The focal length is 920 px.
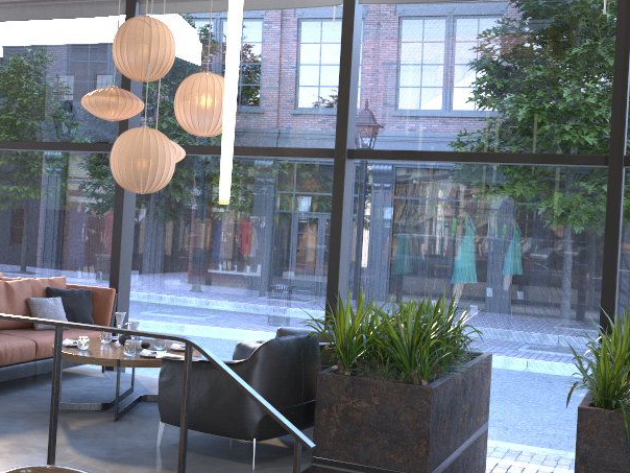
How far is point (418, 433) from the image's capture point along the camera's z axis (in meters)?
5.32

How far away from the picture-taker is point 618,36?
6.69 m

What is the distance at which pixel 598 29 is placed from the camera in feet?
22.7

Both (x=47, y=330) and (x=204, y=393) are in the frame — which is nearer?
(x=204, y=393)

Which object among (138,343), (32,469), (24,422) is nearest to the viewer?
(32,469)

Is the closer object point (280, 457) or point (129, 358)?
point (280, 457)

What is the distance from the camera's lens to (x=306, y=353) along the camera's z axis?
5674mm

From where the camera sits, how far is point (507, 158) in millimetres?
7011

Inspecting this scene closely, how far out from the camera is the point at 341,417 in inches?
216

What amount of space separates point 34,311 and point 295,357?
299 cm

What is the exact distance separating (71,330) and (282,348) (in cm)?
294

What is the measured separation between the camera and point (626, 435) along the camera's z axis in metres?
4.81

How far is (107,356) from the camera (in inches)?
248

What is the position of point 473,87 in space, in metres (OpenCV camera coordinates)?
(1.22, -1.16, 7.26)

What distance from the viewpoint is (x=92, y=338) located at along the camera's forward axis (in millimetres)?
7105

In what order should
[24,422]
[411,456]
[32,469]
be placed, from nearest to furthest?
[32,469]
[411,456]
[24,422]

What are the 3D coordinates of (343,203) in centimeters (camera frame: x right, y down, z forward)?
(23, -27, 743)

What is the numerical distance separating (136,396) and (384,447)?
2.51 metres

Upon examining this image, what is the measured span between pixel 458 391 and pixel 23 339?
3355mm

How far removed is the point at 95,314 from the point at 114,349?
151 centimetres

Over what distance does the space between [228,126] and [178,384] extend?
2819 mm

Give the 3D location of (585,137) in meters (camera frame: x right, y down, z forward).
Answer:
(1.99, -0.73, 6.96)

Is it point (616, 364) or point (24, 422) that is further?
point (24, 422)
